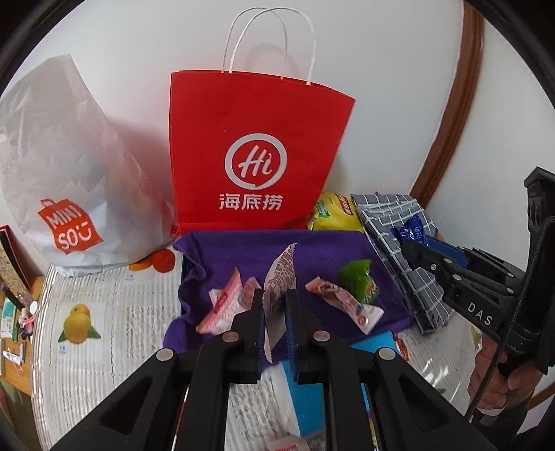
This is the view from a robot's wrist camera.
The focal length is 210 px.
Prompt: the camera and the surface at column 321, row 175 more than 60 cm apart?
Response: Nope.

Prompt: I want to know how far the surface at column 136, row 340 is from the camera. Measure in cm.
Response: About 21.4 cm from the camera.

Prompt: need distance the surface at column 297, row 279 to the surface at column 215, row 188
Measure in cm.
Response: approx 18.8 cm

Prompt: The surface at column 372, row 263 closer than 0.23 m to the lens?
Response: Nope.

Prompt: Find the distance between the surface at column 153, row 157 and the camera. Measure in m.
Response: 0.318 m, roughly.

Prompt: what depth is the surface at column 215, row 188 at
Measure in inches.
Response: Roughly 11.2 in from the viewpoint.

